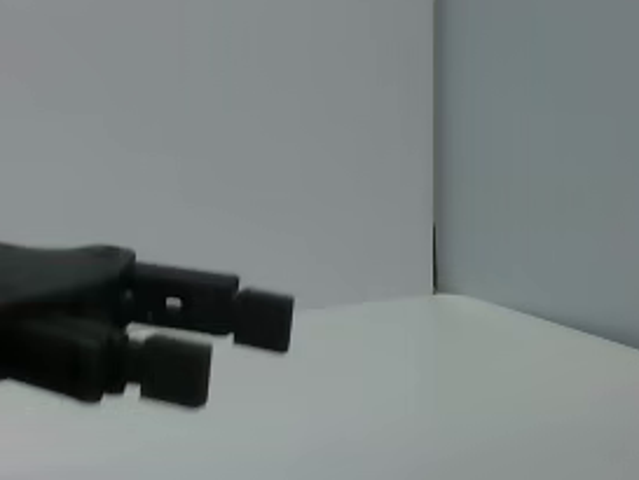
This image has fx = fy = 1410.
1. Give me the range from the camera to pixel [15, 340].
about 44.0 cm
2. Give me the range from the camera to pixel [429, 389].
about 74.8 cm
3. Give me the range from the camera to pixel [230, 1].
about 88.4 cm
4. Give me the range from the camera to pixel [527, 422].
about 68.8 cm
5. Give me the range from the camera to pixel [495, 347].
about 83.9 cm
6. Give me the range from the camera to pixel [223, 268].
about 91.4 cm
